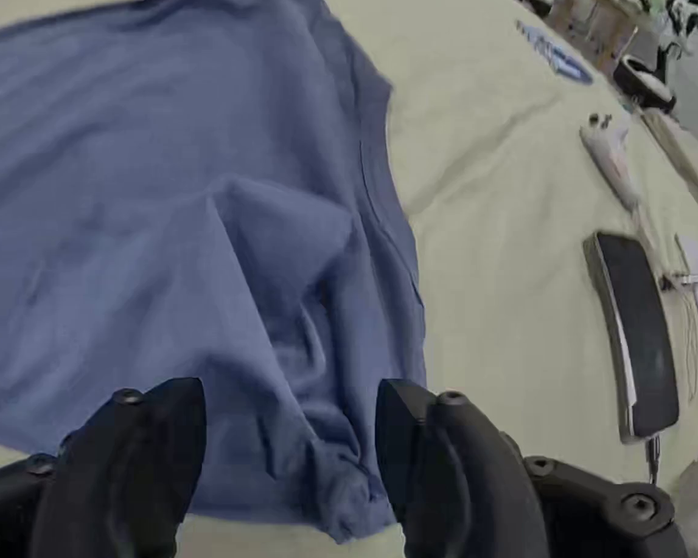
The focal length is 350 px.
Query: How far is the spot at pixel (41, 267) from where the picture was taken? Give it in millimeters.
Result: Maybe 143 millimeters.
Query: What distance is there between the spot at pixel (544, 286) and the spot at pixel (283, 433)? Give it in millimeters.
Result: 179 millimeters or so.
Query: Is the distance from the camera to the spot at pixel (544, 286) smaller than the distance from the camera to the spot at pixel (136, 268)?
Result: No
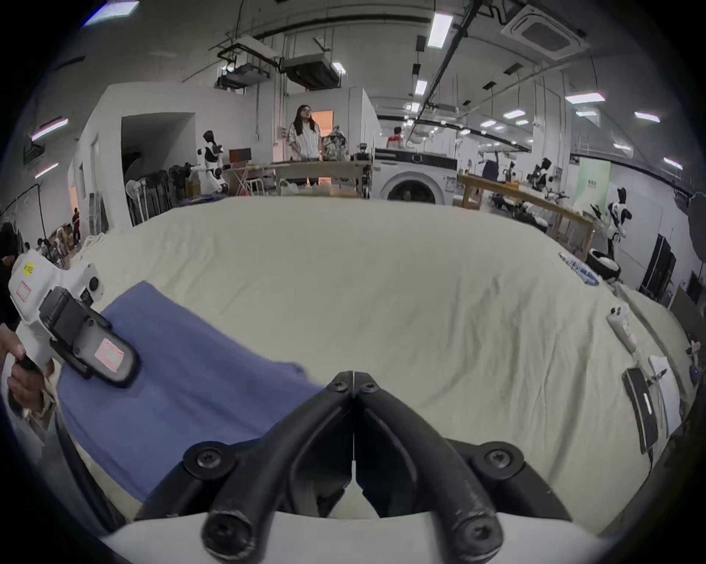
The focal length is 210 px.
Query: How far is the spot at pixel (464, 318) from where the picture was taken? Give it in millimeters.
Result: Maybe 252 millimeters.
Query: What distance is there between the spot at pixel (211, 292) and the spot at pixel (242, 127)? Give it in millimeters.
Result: 6632 millimeters or so.
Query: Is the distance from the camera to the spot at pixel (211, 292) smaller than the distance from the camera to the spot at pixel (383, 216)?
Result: Yes
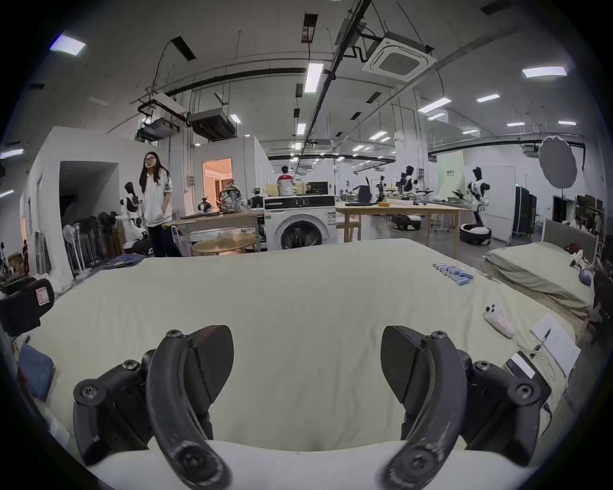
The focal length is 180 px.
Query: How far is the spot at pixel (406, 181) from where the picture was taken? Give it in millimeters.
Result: Maybe 3747 millimeters.
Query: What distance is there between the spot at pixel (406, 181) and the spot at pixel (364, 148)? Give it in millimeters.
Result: 5290 millimeters or so.
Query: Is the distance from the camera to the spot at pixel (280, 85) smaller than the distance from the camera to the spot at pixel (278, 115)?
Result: Yes
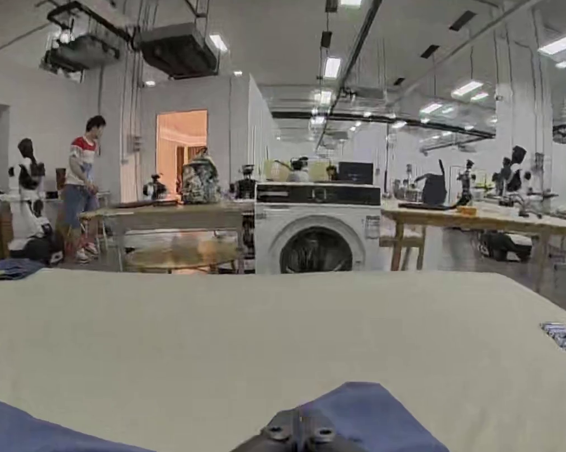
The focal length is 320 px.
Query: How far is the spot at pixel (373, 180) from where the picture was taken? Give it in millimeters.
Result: Maybe 7965 millimeters.
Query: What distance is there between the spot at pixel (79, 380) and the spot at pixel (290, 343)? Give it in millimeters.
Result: 375 millimeters or so.
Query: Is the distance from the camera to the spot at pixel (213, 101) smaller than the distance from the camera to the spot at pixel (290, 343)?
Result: No
